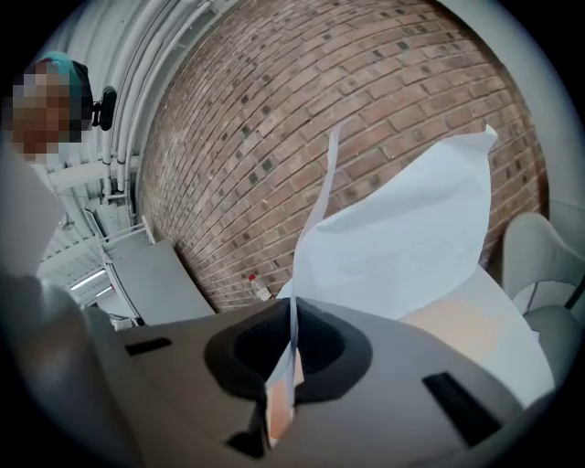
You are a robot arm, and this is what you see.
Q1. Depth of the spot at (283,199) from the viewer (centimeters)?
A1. 48.7cm

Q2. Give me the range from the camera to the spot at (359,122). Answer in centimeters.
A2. 31.4cm

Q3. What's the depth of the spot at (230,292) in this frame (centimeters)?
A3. 86.7cm

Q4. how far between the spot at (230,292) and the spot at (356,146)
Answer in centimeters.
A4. 104.6cm

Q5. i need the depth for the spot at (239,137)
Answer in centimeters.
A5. 46.8cm

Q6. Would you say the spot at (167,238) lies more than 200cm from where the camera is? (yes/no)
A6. No

